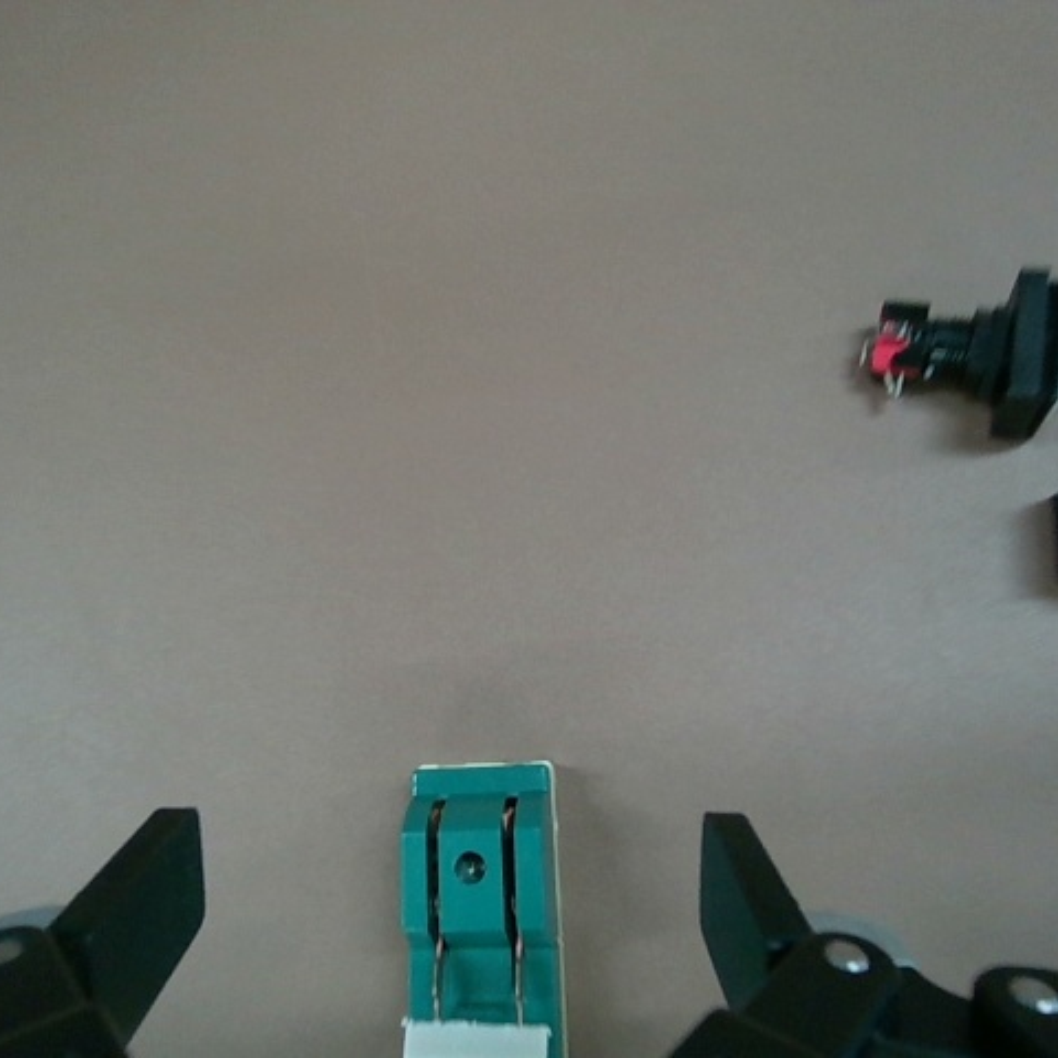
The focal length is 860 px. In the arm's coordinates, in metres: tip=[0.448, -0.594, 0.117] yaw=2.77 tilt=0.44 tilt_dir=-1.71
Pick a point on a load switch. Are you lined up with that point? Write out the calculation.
Load switch: pixel (481, 891)
Spot straight below the gripper: (499, 853)
Offset right in the picture ≈ -0.005 m
Offset up in the picture ≈ -0.011 m
Picture right, in the arm's axes = (cos(yaw), sin(yaw)) = (cos(2.77), sin(2.77)) = (-0.932, 0.363)
Picture up, in the arm's axes = (-sin(yaw), cos(yaw)) = (-0.363, -0.932)
Move = offset right × picture right + offset up × picture up = -0.005 × (-0.932, 0.363) + (-0.011) × (-0.363, -0.932) = (0.009, 0.008) m
New position = tip + move = (0.448, -0.594) + (0.009, 0.008) = (0.457, -0.586) m
Length of the move = √(0.009² + 0.008²) = 0.012 m
Lined up (within 0.02 m)? 0.012 < 0.02, so yes
